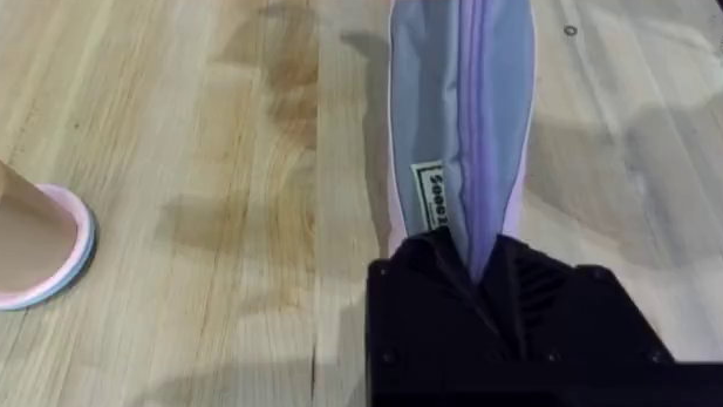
Q1. What's the depth of pixel (91, 386) in this frame?
A1. Around 23.4 centimeters.

Q2. Am I right that pixel (69, 222) is closer to the camera than pixel (252, 138), or not? Answer yes or no.
A2. Yes.

Q3. Looking at this photo, what's the depth of pixel (278, 249)?
A3. Around 27.7 centimeters.

